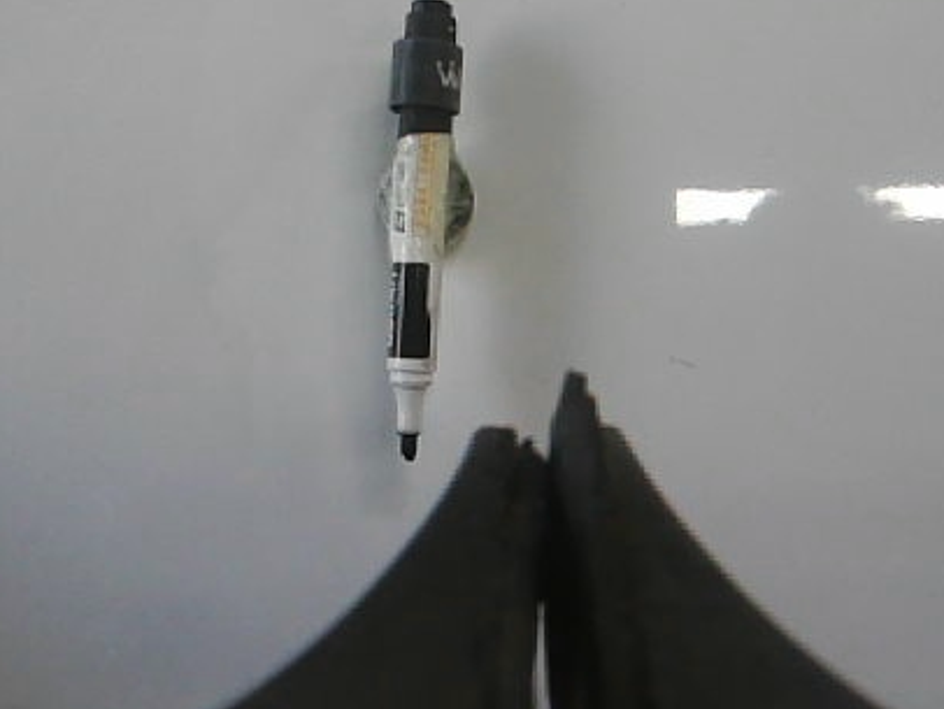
Question: For a 4 cm opening, is the marker narrow enough? Return a boolean.
Answer: true

Question: How far into the scene is the marker, counting from the camera? (Unit: centimeters) Number only.
Answer: 33.9

Question: Longest side of the marker — how long? (Unit: centimeters) Number only.
Answer: 13.4

